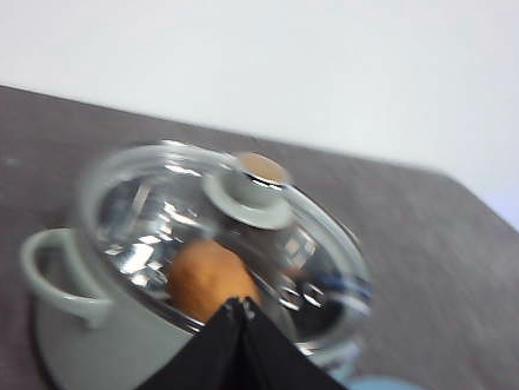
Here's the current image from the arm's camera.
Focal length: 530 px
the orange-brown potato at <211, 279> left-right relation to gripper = left
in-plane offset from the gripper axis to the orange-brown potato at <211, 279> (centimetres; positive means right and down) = (-2.1, 12.0)
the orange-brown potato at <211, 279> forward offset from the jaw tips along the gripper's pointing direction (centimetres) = 24.1
